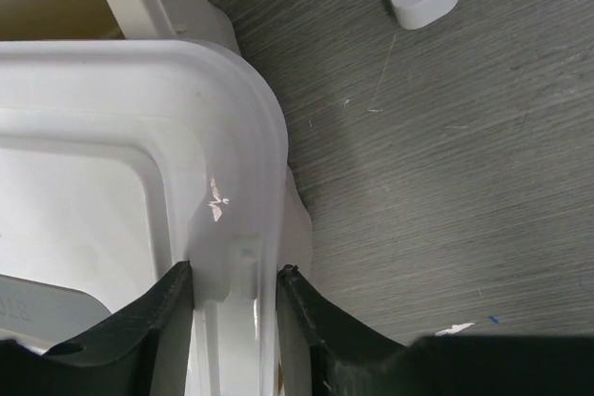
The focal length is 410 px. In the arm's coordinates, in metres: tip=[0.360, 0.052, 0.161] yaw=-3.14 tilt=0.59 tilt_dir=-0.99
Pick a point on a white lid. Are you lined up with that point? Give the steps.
White lid: pixel (66, 164)
Going straight down, the gripper lands at: (233, 271)
Error right in the image ~ -0.058 m
Error up in the image ~ 0.037 m
Image right, in the arm's axes = (cos(yaw), sin(yaw)) = (cos(-3.14), sin(-3.14)) = (-1.000, -0.002)
Image up, in the arm's axes = (-sin(yaw), cos(yaw)) = (0.002, -1.000)
Move = error right * image right + error up * image up = -0.058 * (-1.000, -0.002) + 0.037 * (0.002, -1.000) = (0.058, -0.037) m
New position = tip + move = (0.360, 0.052) + (0.058, -0.037) = (0.418, 0.015) m
Distance to move = sqrt(0.058**2 + (-0.037)**2) = 0.069 m
Lined up (within 0.02 m)? 0.069 >= 0.02, so no
